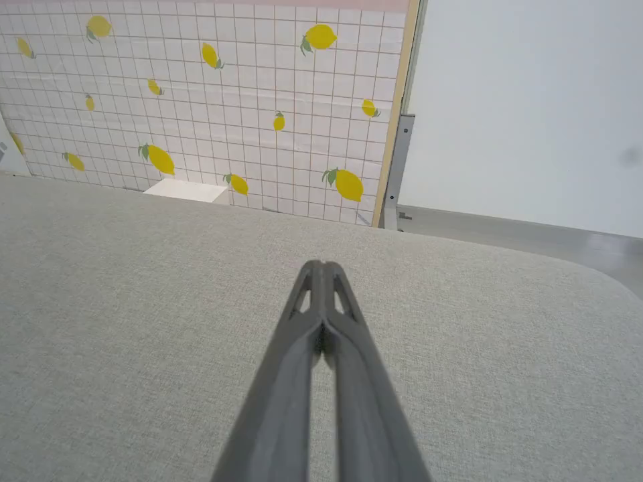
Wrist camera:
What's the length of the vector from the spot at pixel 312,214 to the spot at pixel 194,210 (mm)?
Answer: Approximately 571mm.
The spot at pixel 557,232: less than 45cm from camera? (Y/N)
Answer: N
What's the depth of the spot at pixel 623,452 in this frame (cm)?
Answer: 21.8cm.
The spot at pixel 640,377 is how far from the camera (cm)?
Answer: Approximately 27.2cm.
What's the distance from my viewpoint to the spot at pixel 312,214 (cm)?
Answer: 100.4cm.
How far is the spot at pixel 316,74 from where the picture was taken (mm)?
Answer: Roughly 804mm.
